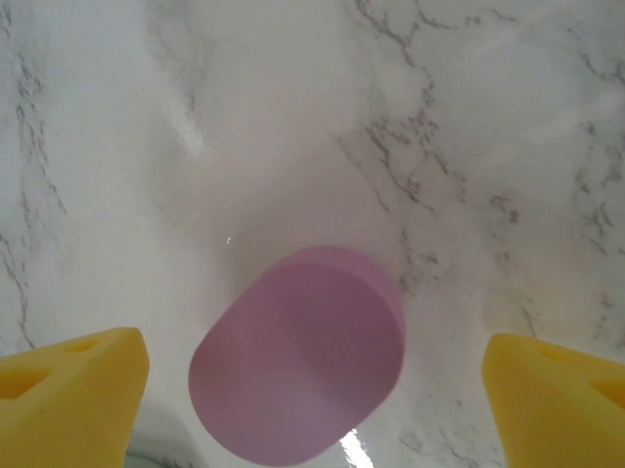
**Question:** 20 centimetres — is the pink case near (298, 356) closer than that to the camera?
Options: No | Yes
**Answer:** Yes

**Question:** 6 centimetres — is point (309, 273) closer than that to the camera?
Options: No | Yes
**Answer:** No

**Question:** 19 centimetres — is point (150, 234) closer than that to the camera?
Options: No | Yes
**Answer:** Yes

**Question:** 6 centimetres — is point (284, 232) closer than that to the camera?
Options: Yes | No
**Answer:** No

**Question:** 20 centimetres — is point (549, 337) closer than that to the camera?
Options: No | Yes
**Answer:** Yes

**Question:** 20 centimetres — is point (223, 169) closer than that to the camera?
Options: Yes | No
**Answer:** Yes

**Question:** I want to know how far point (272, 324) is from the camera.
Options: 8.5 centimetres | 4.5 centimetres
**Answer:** 8.5 centimetres

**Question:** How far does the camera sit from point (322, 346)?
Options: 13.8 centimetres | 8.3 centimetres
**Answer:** 8.3 centimetres

